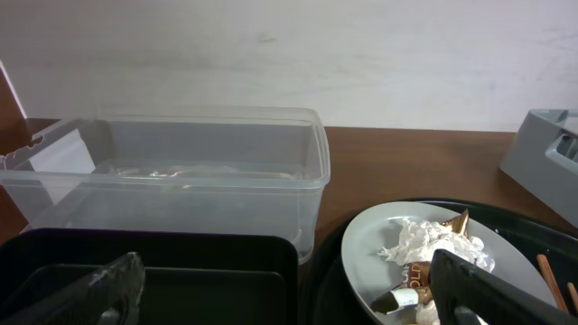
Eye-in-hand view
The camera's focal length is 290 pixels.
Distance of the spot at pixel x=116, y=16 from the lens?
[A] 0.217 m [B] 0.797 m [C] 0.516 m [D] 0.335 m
C
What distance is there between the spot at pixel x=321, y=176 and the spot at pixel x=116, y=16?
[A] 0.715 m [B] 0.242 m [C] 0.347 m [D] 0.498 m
D
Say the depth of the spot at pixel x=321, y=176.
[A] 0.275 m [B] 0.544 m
A
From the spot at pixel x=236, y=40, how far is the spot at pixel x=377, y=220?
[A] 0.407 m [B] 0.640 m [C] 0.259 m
A
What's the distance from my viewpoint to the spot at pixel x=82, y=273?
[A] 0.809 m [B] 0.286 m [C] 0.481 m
B
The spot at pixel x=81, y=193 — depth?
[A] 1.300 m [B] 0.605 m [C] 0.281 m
C
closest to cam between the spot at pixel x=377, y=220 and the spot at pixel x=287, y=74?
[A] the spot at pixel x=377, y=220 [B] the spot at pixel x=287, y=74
A
